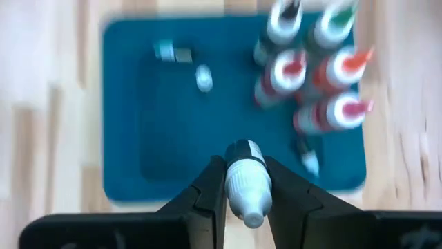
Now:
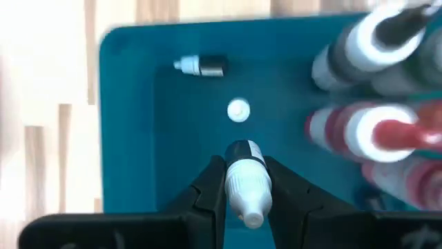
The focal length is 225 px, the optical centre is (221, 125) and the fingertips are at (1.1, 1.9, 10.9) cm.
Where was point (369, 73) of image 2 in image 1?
[282, 46]
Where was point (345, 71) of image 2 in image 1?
[270, 48]
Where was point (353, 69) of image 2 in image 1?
[273, 45]
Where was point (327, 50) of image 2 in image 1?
[259, 36]
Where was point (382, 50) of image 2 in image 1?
[284, 28]
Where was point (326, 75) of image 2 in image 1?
[261, 54]
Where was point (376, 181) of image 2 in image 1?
[301, 125]
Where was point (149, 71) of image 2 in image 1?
[135, 57]
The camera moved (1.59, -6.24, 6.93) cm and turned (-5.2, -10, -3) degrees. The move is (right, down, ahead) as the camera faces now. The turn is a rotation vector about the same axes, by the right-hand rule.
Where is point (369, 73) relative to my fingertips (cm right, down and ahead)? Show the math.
In image 1: (282, 46)
Lens distortion: small
Without the rotation = (282, 46) rotated by (5.2, 10, 3) degrees = (335, 20)
Parallax in y = 20 − 73 = -53 px
Pixels from centre = 20 − 125 = -105 px
Depth = (focal length × move down − pixels from centre × move ahead) ÷ parallax = (225 × (-6.24) − (-105) × 6.93) ÷ (-53) = (-1404 − (-727.65)) ÷ (-53) = -676.35 ÷ (-53) = 12.8 cm
Right of the camera ≈ 8.6 cm
Down from the camera ≈ -3.0 cm
From the fingertips = (right, down, depth) − fingertips = (8.6, -3.0, 12.8) − (1.1, 1.9, 10.9) = (7.5, -4.9, 1.9) cm
Between the fingers? no
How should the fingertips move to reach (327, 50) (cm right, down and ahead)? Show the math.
In image 1: (259, 36)
Lens distortion: small
Without the rotation = (259, 36) rotated by (5.2, 10, 3) degrees = (309, 10)
Parallax in y = 10 − 50 = -40 px
Pixels from centre = 10 − 125 = -115 px
Depth = (focal length × move down − pixels from centre × move ahead) ÷ parallax = (225 × (-6.24) − (-115) × 6.93) ÷ (-40) = (-1404 − (-796.95)) ÷ (-40) = -607.05 ÷ (-40) = 15.2 cm
Right of the camera = (x − centre x) × depth ÷ focal length = (327 − 221) × 15.2 ÷ 225 = 7.2 cm
Down from the camera = (y − centre y) × depth ÷ focal length = (50 − 125) × 15.2 ÷ 225 = -5.1 cm
From the fingertips = (right, down, depth) − fingertips = (7.2, -5.1, 15.2) − (1.1, 1.9, 10.9) = (6.1, -7.0, 4.3) cm
Between the fingers? no
